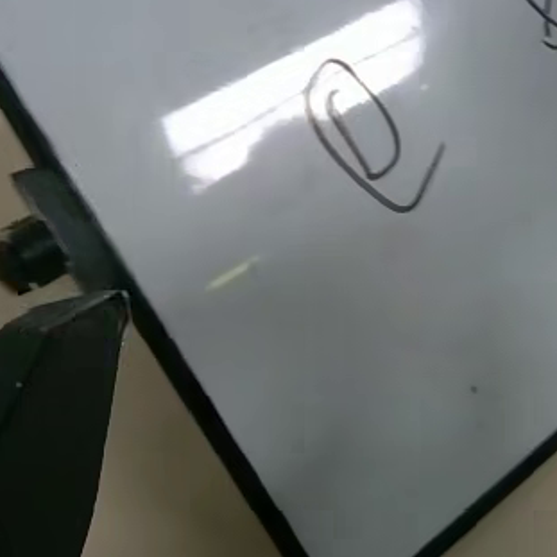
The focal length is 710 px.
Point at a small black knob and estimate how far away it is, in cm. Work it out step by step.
Pixel: (22, 257)
Edges: (6, 226), (42, 286)
Span in the image = sqrt((42 - 6)^2 + (286 - 226)^2) = 70 px
Actual span: about 1.4 cm
Distance = focal length * actual span / span in the image = 710 * 1.4 / 70 = 14.2 cm
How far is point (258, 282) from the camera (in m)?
0.15
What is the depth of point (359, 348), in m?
0.16
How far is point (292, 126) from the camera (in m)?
0.16
